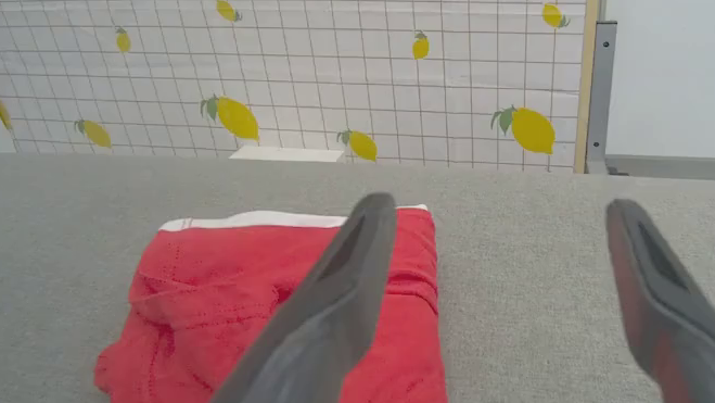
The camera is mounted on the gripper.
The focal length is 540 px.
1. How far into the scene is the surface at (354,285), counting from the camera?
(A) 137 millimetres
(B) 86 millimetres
B
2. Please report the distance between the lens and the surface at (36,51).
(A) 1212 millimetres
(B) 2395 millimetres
A
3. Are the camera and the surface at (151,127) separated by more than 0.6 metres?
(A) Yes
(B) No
A
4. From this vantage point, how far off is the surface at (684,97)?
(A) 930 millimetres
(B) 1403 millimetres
A
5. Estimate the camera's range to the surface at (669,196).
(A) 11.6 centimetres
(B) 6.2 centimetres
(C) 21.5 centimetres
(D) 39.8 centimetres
D
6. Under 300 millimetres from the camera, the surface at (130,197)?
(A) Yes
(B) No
B
